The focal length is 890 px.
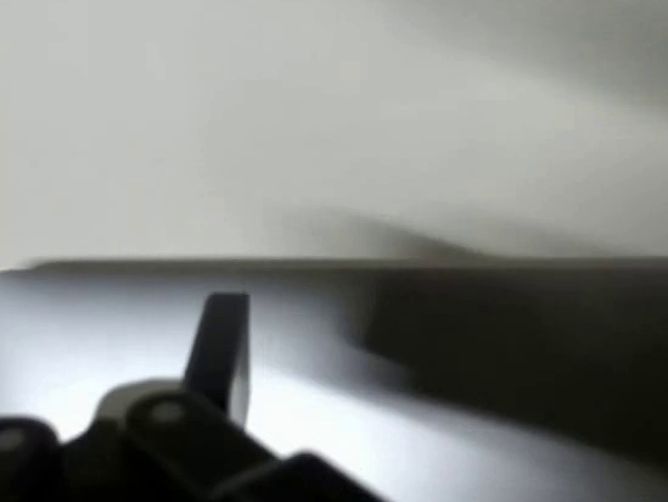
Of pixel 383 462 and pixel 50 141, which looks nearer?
pixel 383 462

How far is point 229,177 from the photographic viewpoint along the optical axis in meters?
0.219

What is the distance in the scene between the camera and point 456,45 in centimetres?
21.2

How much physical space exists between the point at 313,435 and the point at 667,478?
7.8 centimetres

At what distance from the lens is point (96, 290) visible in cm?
22.0

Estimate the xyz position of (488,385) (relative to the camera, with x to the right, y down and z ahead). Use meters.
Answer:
(0.035, 0.030, 0.202)

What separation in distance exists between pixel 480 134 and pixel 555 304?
4.3cm

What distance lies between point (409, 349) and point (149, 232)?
0.232ft

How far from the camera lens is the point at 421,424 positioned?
0.669ft

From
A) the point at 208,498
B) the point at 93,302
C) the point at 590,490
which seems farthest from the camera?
the point at 93,302

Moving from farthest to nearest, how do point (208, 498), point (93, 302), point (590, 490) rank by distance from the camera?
point (93, 302) → point (590, 490) → point (208, 498)

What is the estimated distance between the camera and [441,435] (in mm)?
203

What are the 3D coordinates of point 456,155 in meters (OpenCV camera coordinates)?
(0.029, -0.023, 0.210)

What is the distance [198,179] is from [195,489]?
0.130 m

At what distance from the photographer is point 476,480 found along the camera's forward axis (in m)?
0.201

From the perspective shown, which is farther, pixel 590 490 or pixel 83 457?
pixel 590 490

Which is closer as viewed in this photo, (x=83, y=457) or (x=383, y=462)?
(x=83, y=457)

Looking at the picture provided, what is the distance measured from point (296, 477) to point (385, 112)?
0.132m

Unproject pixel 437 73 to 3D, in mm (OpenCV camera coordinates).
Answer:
(25, -42, 212)

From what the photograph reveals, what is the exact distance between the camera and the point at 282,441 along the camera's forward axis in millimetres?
209

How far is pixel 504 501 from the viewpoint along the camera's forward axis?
200mm

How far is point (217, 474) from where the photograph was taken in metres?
0.099

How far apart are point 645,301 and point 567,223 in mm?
24
